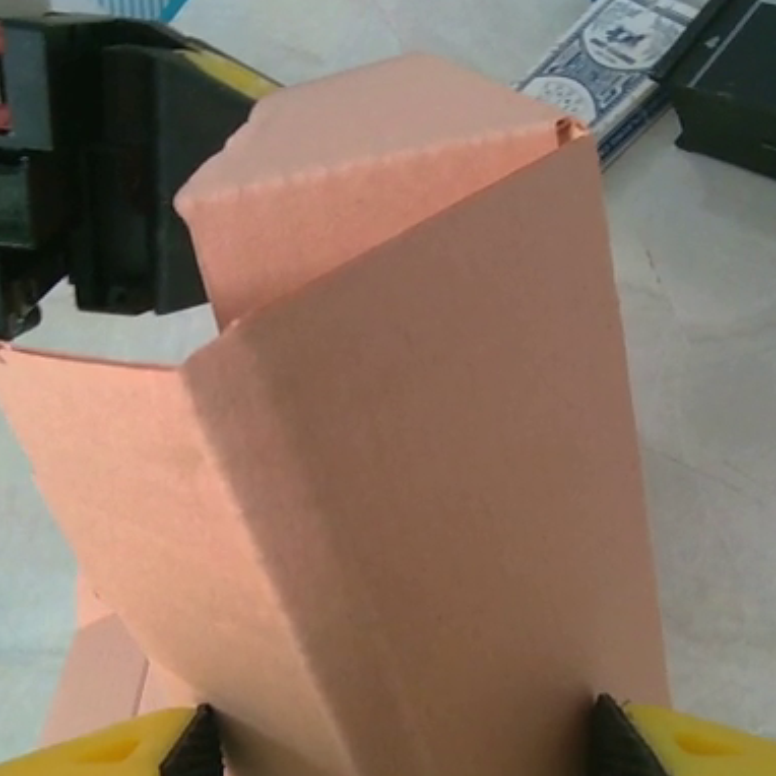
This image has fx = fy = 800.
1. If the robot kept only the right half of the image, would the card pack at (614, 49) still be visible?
yes
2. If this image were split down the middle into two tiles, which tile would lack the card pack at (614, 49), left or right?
left
